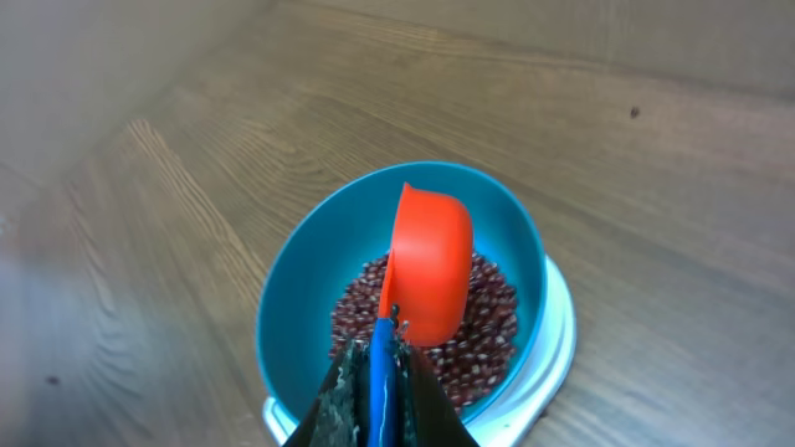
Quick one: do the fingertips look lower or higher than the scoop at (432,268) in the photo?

lower

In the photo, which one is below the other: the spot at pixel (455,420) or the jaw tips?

the spot at pixel (455,420)

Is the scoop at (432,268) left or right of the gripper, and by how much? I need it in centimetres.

1.3 cm to the right

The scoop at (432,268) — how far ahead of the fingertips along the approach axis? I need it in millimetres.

about 46 mm

